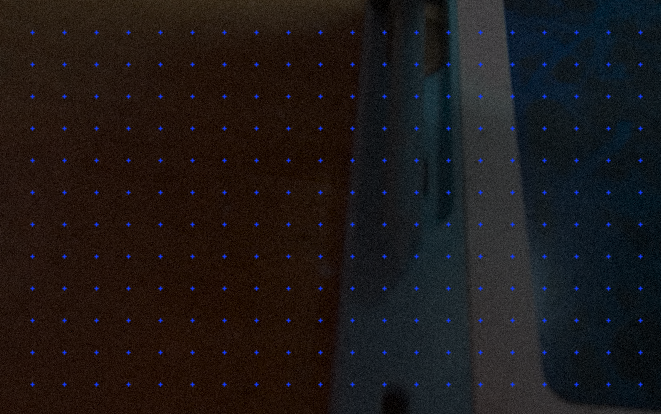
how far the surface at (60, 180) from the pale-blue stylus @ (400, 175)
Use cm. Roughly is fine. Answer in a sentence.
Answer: The distance from the surface at (60, 180) to the pale-blue stylus @ (400, 175) is 4 centimeters.
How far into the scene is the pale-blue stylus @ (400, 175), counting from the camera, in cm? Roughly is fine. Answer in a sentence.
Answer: The pale-blue stylus @ (400, 175) appears at a camera distance of 8 centimeters.
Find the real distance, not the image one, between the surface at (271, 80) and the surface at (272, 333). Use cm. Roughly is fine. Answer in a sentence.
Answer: The actual distance between the surface at (271, 80) and the surface at (272, 333) is close to 4 centimeters.
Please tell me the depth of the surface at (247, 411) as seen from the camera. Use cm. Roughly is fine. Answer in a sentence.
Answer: From the lens, the surface at (247, 411) is about 6 centimeters away.
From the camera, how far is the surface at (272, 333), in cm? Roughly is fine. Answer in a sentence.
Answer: The distance between the lens and the surface at (272, 333) is 7 centimeters.
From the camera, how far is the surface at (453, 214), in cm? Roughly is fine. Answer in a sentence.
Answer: In this image, the depth of the surface at (453, 214) is roughly 8 centimeters.
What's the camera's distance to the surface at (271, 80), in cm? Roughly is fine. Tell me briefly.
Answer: The scene depth at the surface at (271, 80) is 9 centimeters.
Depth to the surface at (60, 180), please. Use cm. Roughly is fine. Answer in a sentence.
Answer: The surface at (60, 180) lies at roughly 8 centimeters from the camera.
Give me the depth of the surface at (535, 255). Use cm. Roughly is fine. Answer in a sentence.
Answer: The picture puts the surface at (535, 255) at a depth of 7 centimeters.
